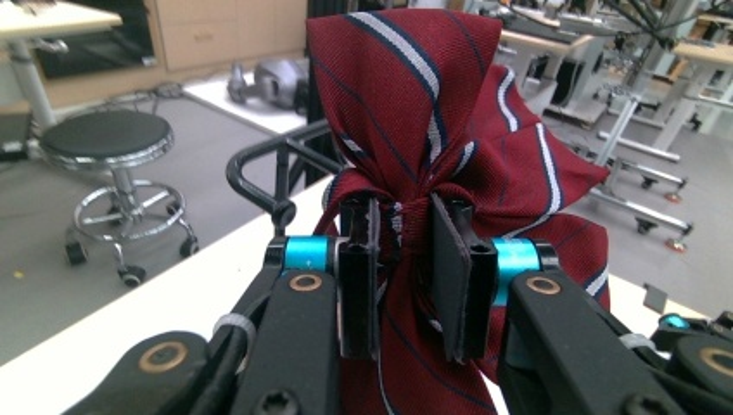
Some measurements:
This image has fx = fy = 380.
Of point (690, 102) and point (490, 301), the camera is closer to point (490, 301).
The distance from the camera to point (353, 121) is 0.1 meters.
In camera coordinates, point (173, 319) has a depth of 0.3 meters.
